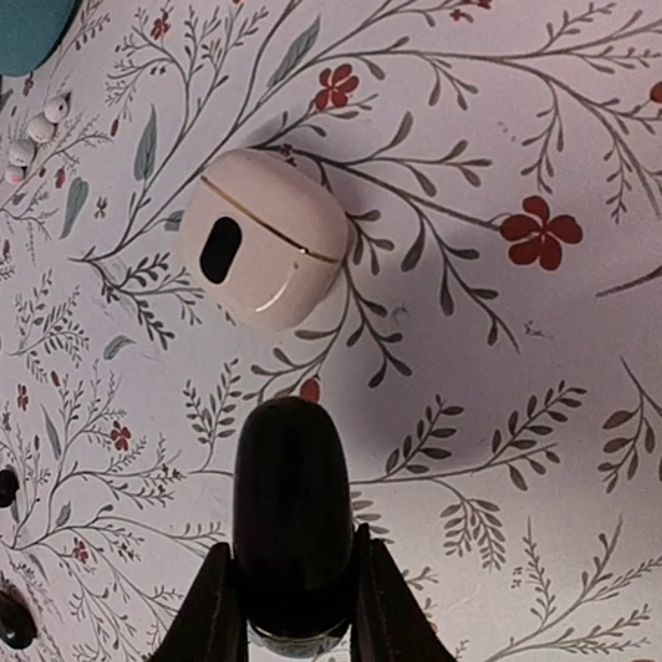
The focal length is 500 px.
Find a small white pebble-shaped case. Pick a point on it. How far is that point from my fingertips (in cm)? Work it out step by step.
Where the fingertips would meet: pixel (298, 562), depth ≈ 9.3 cm
Small white pebble-shaped case: pixel (263, 230), depth ≈ 12.9 cm
Ahead = object depth - fingertip depth = 12.9 - 9.3 = 3.6 cm
Right of the fingertips ≈ -0.9 cm
Down from the fingertips ≈ -7.1 cm
Total distance = √(ahead² + right² + down²) = √(3.6² + (-0.9)² + (-7.1)²) = 8.0 cm
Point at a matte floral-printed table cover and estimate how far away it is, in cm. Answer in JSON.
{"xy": [531, 348], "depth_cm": 11.1}
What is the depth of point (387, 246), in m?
0.134
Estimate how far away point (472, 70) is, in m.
0.119
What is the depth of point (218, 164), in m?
0.142
